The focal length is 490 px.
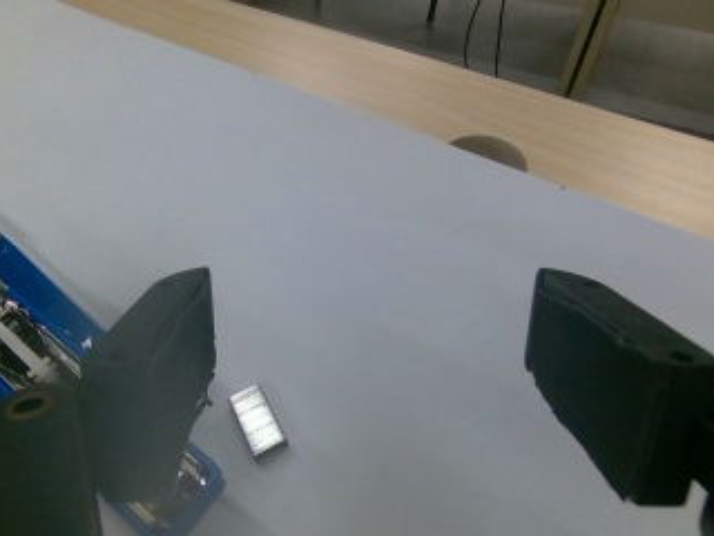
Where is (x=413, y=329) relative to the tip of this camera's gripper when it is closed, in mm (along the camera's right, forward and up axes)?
(21, 85, -18)

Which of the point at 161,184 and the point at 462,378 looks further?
the point at 161,184

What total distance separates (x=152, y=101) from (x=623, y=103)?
126.7cm

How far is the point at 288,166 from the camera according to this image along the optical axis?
25.6cm

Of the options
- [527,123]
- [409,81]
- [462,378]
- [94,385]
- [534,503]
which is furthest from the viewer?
[409,81]

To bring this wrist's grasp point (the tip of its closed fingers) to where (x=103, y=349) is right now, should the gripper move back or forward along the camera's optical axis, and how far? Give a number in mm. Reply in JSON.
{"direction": "back", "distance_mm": 45}

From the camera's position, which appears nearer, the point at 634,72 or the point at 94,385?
the point at 94,385

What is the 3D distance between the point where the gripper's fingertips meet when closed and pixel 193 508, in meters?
0.077

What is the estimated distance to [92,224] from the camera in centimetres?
23.5

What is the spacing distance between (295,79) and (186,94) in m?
0.081

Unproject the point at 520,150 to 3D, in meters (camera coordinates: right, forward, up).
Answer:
(0.096, 0.291, 0.069)

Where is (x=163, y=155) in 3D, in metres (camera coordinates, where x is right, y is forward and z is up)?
(-0.108, 0.263, 0.063)

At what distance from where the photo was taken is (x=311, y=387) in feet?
0.602

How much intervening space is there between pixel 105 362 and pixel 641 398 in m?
0.075

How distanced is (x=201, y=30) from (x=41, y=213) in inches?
8.74

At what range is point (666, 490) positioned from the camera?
0.239ft

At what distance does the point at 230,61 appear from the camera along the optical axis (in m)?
0.355

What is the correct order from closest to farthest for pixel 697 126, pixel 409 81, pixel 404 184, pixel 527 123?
pixel 404 184, pixel 527 123, pixel 409 81, pixel 697 126

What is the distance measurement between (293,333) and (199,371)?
4.33 inches

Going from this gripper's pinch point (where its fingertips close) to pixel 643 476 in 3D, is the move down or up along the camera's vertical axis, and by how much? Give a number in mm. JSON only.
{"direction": "down", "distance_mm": 24}

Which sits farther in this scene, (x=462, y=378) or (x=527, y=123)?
(x=527, y=123)

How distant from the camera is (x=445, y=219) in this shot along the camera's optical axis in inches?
9.13

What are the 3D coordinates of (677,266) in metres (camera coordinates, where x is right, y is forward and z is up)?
(0.136, 0.214, 0.000)

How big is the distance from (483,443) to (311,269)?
0.324 ft

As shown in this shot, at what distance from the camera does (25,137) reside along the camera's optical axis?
0.906ft

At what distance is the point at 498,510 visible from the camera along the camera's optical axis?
0.158m

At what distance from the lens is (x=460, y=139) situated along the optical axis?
297 millimetres
